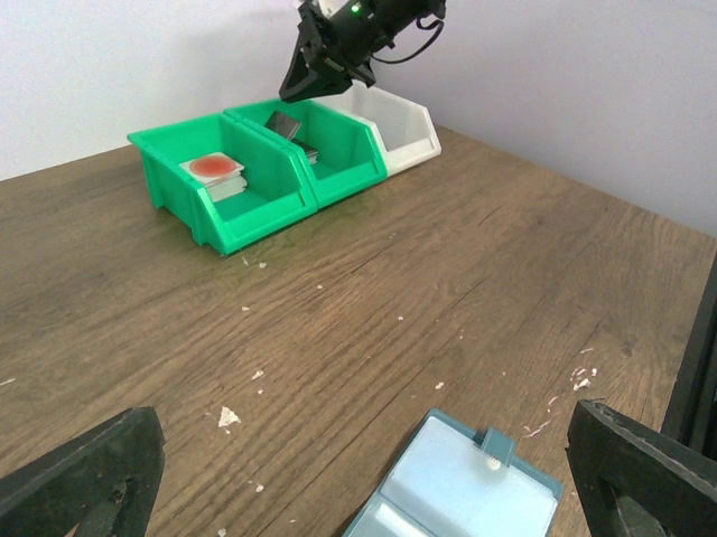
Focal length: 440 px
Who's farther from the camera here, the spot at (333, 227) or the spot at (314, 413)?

The spot at (333, 227).

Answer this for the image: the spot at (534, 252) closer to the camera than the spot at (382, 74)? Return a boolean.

True

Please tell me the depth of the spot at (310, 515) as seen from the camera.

About 27.7 cm.

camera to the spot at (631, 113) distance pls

About 63.3 cm.

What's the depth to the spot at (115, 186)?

About 53.4 cm.

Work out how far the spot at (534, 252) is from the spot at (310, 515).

About 38.4 cm.

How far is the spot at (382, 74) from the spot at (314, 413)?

About 75.7 cm.

